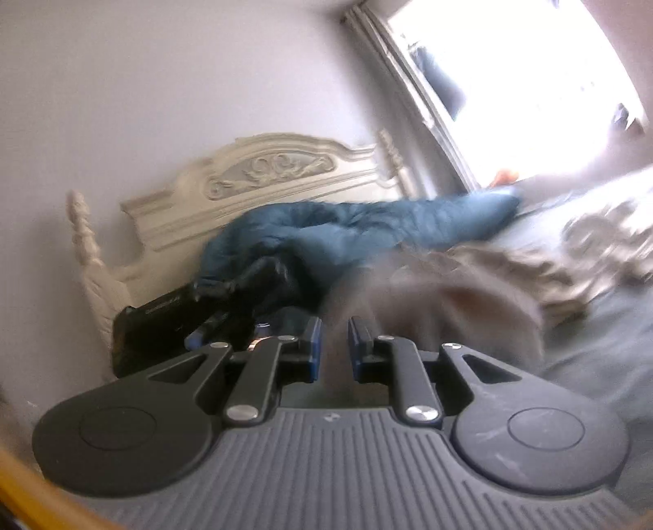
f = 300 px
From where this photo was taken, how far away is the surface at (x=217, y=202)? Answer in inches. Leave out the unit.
44.2
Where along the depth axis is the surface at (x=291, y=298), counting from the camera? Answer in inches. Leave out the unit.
32.3
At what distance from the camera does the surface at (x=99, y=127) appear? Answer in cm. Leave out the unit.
89.1
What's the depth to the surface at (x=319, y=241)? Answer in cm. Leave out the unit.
86.2
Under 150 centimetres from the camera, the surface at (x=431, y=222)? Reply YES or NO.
YES
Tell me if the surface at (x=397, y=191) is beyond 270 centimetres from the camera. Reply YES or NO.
NO
